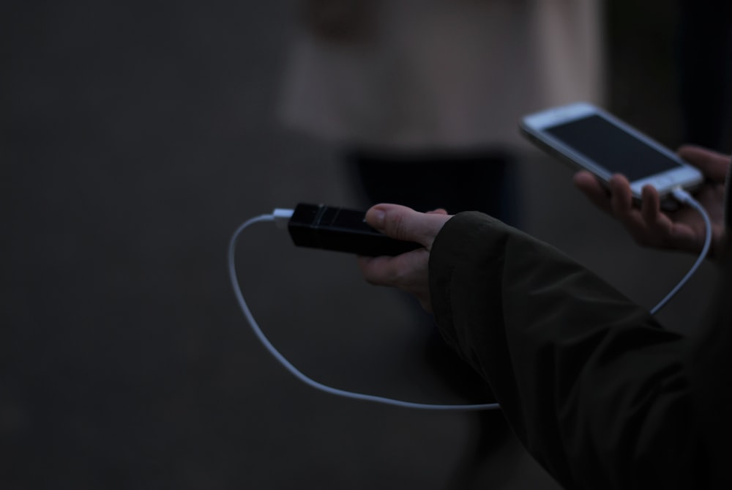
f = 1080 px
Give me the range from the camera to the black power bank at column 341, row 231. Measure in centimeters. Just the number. 74.4
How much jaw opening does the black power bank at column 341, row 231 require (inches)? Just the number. 1.2
